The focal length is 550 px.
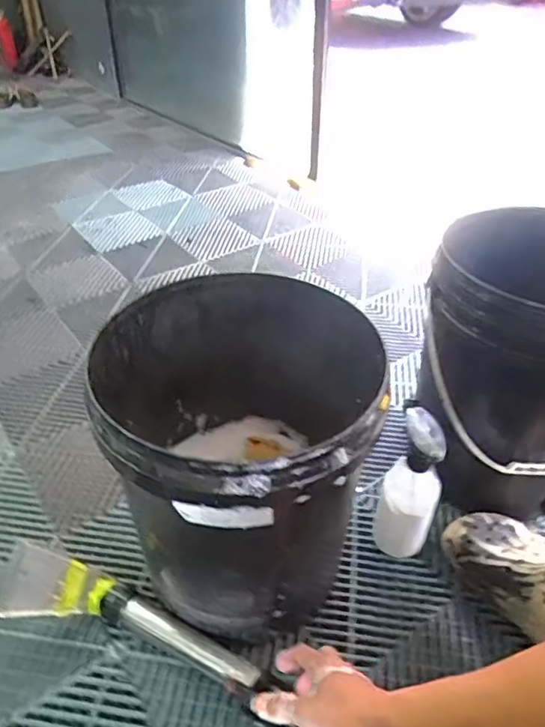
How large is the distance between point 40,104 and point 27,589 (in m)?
2.490

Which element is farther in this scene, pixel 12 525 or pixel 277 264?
pixel 277 264

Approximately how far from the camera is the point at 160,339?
692 millimetres

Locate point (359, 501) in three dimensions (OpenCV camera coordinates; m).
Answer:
(0.133, 0.211, 0.847)

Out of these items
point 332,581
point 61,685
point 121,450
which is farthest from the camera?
point 332,581

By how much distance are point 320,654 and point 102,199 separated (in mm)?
1463

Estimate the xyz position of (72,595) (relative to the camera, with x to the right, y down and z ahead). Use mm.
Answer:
(-244, 282, 675)

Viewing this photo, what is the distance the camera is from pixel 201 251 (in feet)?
4.851

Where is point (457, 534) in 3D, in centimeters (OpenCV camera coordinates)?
(25.2, 23.1, 75.2)

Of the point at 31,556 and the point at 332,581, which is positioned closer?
the point at 31,556

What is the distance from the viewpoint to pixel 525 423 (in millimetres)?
713

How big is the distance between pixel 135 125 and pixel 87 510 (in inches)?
72.51

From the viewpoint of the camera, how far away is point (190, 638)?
654 millimetres

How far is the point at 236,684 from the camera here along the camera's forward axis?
1.996 ft

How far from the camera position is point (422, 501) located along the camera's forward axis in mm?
689

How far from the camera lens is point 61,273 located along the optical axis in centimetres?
136.3

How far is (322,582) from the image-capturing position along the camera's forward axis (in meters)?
0.742

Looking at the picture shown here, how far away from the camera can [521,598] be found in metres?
0.667

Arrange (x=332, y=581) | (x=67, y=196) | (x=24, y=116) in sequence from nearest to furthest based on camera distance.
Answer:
(x=332, y=581) → (x=67, y=196) → (x=24, y=116)

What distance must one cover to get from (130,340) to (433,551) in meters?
0.532

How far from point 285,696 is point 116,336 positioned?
1.322 ft

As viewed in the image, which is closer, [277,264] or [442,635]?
[442,635]

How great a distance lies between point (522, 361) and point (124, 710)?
0.599 m
